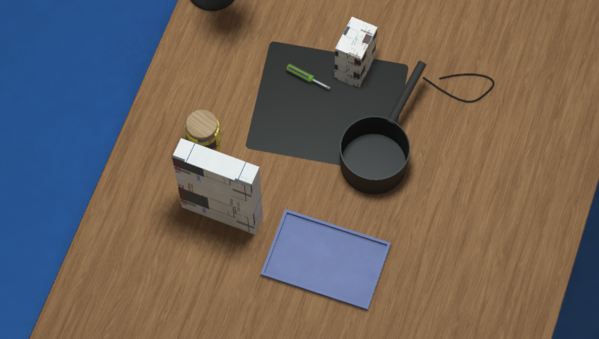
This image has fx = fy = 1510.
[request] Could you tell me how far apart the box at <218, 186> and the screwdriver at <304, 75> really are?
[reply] 0.48 m
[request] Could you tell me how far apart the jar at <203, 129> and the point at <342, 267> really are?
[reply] 0.47 m
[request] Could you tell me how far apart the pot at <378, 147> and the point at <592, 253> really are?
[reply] 1.13 m
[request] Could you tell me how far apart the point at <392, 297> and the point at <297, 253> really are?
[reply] 0.25 m
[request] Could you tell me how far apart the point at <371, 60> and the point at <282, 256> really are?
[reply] 0.57 m
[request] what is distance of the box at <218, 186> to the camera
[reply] 3.45 m
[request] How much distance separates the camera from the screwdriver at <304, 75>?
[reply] 3.79 m
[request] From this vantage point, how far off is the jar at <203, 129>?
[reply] 3.62 m
